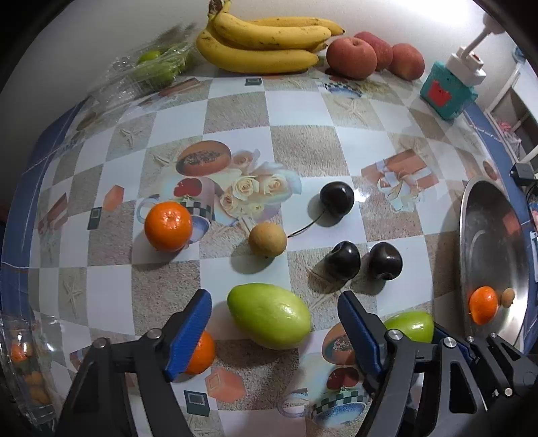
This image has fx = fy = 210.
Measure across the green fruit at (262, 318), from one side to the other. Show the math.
Physical size ≈ 3.6 cm
Edge pixels: (247, 334), (290, 291)
Size in the image = √((290 − 247)² + (334 − 291)²) = 61 px
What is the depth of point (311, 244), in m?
0.155
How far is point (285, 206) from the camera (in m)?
0.163
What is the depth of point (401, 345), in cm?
6.6
